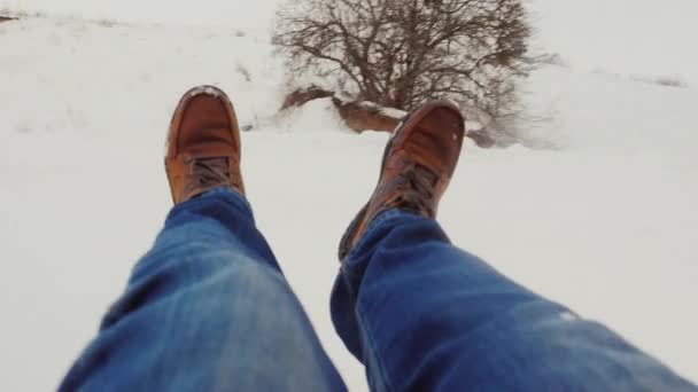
Prompt: Tell me how far into the scene the boot sole at (386, 155) sits, measured from the camera. [cm] Roughly is fine.
Response: 66

Prompt: what is distance of the person's left boot at (203, 144) to the camera
[cm] Roughly is fine.
Response: 65

Prompt: Is the point at (681, 314) nearer to the point the photo was taken from than the point at (210, 332)?
Response: Nope.

